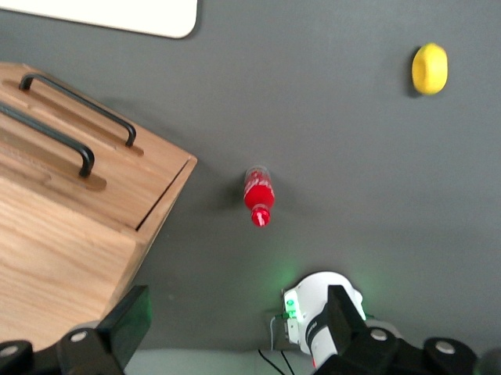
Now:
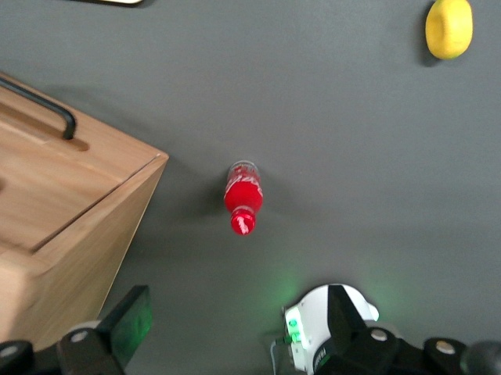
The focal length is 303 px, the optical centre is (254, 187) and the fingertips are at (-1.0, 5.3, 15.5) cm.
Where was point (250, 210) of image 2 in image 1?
[266, 208]
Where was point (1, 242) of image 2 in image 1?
[119, 223]
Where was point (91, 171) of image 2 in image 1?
[150, 173]
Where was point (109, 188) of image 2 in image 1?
[165, 187]
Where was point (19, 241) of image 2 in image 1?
[126, 222]
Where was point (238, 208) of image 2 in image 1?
[257, 206]
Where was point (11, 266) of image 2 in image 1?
[128, 238]
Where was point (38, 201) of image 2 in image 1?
[127, 195]
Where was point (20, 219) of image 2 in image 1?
[122, 208]
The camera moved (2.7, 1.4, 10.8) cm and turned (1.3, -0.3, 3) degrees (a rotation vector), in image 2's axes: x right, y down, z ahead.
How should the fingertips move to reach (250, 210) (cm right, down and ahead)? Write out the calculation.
Match in image 1: (266, 208)
Lens distortion: small
Corrected for the turn = (266, 208) rotated by (-1.3, 0.3, -3) degrees = (269, 214)
Parallax in x = 269 - 250 = 19 px
Pixels from centre = 269 - 254 = 15 px
Depth = (focal length × move right - pixels from centre × move ahead) / parallax = (303 × 2.7 - 15 × 10.8) / 19 = (818.1 - 162) / 19 = 656.1 / 19 = 34.5 cm
Right of the camera = (x - centre x) × depth / focal length = (250 - 254) × 34.5 / 303 = -0.5 cm
Down from the camera = (y - centre y) × depth / focal length = (210 - 187) × 34.5 / 303 = 2.6 cm
Offset = (right, down, depth) - fingertips = (-0.5, 2.6, 34.5) - (-1.0, 5.3, 15.5) = (0.5, -2.7, 19.0) cm
Is that point where the fingertips would close? no
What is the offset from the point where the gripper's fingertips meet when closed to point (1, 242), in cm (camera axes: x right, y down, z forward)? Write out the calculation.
Match in image 1: (119, 223)
Lens distortion: small
Corrected for the turn = (119, 223) rotated by (-1.3, 0.3, -3) degrees = (123, 237)
Parallax in x = 123 - 1 = 122 px
Pixels from centre = 123 - 254 = -131 px
Depth = (focal length × move right - pixels from centre × move ahead) / parallax = (303 × 2.7 - (-131) × 10.8) / 122 = (818.1 - (-1414.8)) / 122 = 2232.9 / 122 = 18.3 cm
Right of the camera ≈ -15.5 cm
Down from the camera ≈ 3.4 cm
Offset = (right, down, depth) - fingertips = (-15.5, 3.4, 18.3) - (-1.0, 5.3, 15.5) = (-14.5, -1.9, 2.8) cm
Is that point where the fingertips would close? no
